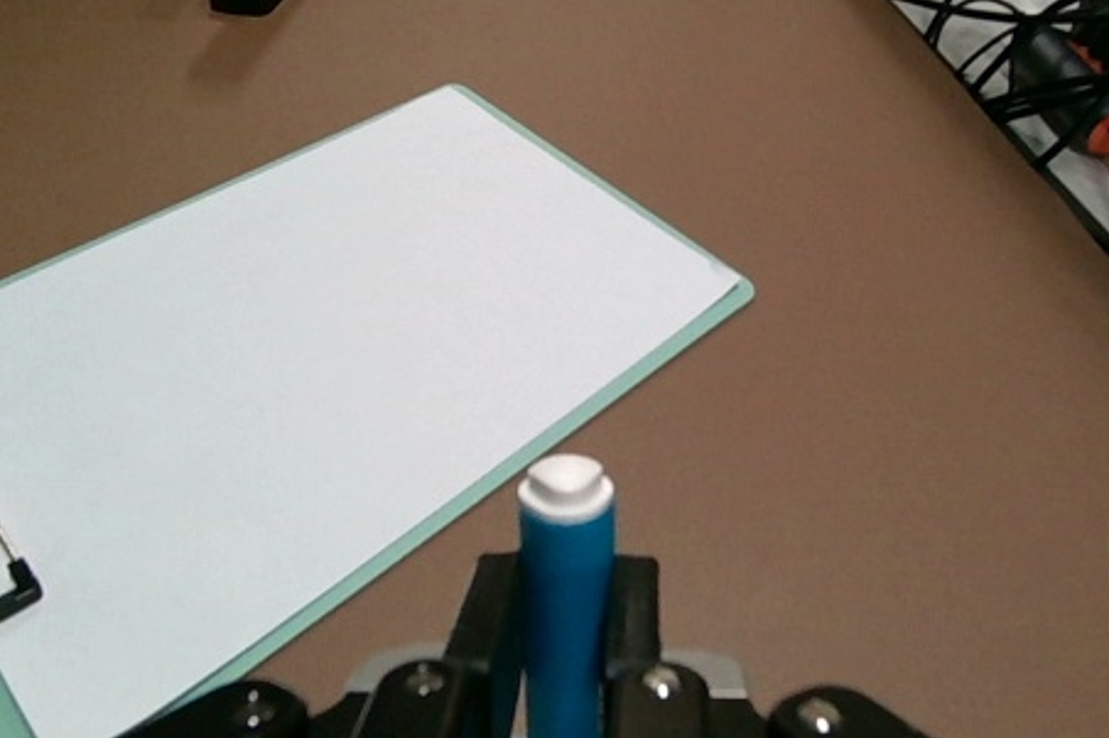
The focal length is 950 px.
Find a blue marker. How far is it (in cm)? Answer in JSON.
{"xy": [565, 491], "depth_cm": 15.3}
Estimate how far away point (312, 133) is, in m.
0.490
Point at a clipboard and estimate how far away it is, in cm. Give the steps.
Pixel: (222, 410)
Edges: (10, 529), (648, 214)
Size in pixels = sqrt((648 - 10)^2 + (529 - 214)^2) = 712 px
Physical size ≈ 28.0 cm
Depth = focal length * physical size / size in pixels = 950 * 28.0 / 712 = 37.4 cm
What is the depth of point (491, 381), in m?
0.375
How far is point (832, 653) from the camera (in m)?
0.302
